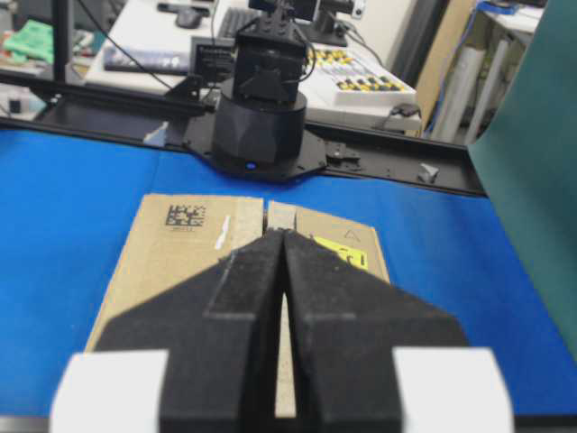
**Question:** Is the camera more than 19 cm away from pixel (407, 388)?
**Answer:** No

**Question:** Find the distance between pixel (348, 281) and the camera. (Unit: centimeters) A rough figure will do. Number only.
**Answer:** 11

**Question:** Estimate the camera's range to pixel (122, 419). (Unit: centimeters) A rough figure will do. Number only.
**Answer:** 8

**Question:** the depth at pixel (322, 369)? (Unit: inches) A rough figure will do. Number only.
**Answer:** 3

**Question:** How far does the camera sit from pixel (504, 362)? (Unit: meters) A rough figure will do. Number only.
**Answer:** 0.51

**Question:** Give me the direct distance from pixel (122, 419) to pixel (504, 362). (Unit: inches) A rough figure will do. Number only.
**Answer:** 19

